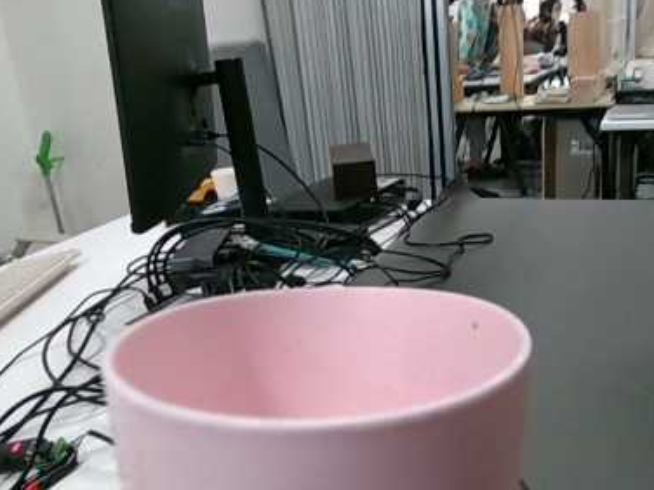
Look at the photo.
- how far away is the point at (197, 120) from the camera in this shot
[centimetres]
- ~104.7 centimetres.
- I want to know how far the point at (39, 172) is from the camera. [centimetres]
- ~268.9 centimetres.
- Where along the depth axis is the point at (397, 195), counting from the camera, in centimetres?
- ~133.5 centimetres.
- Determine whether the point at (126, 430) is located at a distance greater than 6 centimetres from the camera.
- Yep.
